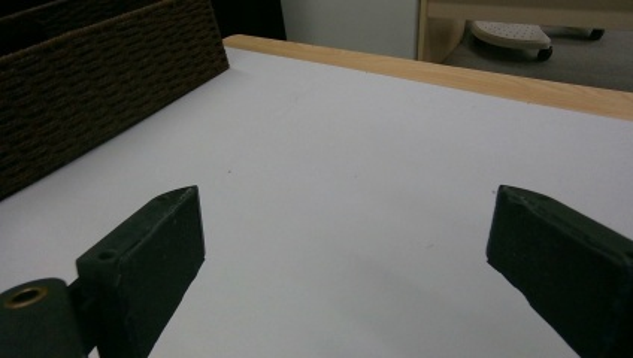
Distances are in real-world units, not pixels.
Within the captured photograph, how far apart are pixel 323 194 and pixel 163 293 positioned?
0.720 feet

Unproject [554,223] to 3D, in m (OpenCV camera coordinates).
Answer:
(0.055, 0.010, 0.074)

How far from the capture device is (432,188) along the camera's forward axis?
27.6 cm

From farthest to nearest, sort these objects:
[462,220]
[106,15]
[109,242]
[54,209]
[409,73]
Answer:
[106,15], [409,73], [54,209], [462,220], [109,242]

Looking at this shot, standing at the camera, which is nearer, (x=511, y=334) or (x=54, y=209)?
(x=511, y=334)

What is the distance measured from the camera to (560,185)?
257 mm

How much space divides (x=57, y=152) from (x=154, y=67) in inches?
6.12

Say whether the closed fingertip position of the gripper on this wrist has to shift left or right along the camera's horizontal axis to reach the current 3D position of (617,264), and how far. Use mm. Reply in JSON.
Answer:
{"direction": "right", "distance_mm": 48}

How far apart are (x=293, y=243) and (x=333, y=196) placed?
0.06m

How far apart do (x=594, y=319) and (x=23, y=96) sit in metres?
0.47

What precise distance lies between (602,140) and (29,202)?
1.865 ft

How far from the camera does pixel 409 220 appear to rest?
0.26 m

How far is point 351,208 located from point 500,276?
0.12 meters

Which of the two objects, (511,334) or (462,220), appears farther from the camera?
(462,220)

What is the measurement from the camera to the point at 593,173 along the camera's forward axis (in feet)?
0.86

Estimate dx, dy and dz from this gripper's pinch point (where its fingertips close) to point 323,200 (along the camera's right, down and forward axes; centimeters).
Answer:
(-0.3, 1.3, 17.2)

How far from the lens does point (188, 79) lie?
47.2 centimetres

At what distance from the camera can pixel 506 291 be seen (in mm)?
203

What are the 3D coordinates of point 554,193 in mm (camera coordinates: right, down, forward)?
(188, 11, 253)

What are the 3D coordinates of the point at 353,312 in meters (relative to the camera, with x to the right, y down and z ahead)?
(0.024, 0.086, 0.208)

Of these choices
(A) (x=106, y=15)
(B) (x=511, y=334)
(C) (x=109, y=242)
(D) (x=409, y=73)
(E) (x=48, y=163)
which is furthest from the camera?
(A) (x=106, y=15)

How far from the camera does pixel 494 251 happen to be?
0.305 ft

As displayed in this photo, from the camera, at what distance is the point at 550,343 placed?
178 mm

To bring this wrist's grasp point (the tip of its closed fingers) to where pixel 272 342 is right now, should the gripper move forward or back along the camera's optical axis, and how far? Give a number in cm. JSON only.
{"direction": "forward", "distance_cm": 9.0}

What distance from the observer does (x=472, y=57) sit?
5.324ft

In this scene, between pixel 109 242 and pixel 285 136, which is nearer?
pixel 109 242

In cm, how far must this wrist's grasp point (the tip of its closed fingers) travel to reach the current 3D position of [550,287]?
6.2
